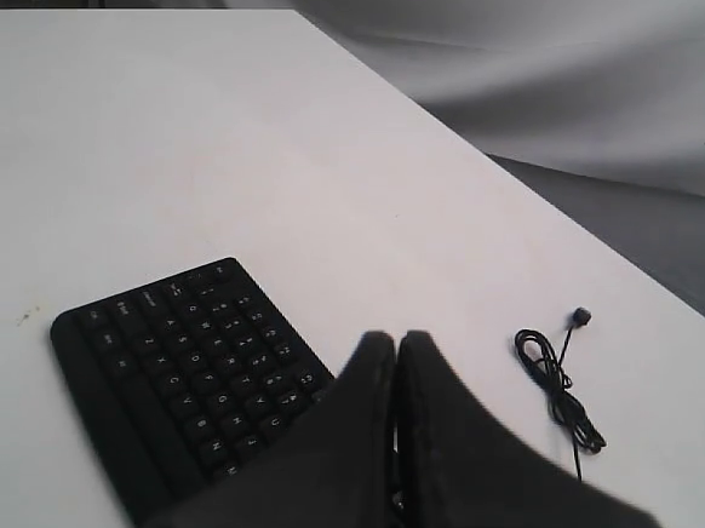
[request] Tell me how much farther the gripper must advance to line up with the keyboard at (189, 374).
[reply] 0.244 m
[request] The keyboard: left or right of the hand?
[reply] left
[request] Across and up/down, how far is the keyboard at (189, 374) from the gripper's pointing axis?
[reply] left by 0.131 m, then down by 0.153 m
